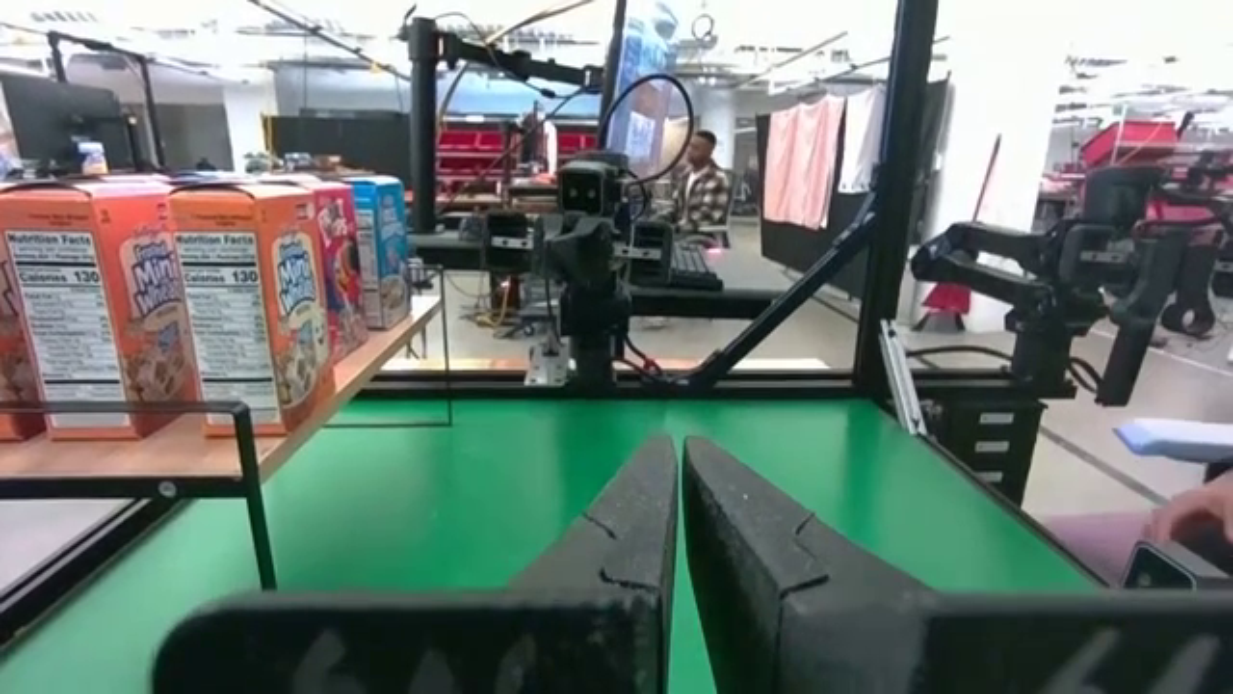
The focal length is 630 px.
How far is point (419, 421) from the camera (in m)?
0.709
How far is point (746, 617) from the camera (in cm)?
6.9
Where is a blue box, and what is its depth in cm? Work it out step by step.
Pixel: (382, 240)
Edge pixels: (373, 176), (394, 325)
Apparent span = sqrt((394 - 373)^2 + (325 - 176)^2) = 150 px
True span ≈ 12.5 cm
Depth = focal length * true span / apparent span = 630 * 12.5 / 150 = 52.5 cm
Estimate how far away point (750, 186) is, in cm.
610.2
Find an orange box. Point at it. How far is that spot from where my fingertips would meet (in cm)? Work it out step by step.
Where the fingertips would meet: at (679, 461), depth ≈ 11.0 cm
Orange box: at (245, 222), depth ≈ 28.7 cm
Forward = object depth - fingertip depth = 28.7 - 11.0 = 17.7 cm
Right of the fingertips ≈ -18.5 cm
Down from the fingertips ≈ -7.9 cm
Distance = sqrt(forward^2 + right^2 + down^2) = sqrt(17.7^2 + (-18.5)^2 + (-7.9)^2) = 26.8 cm
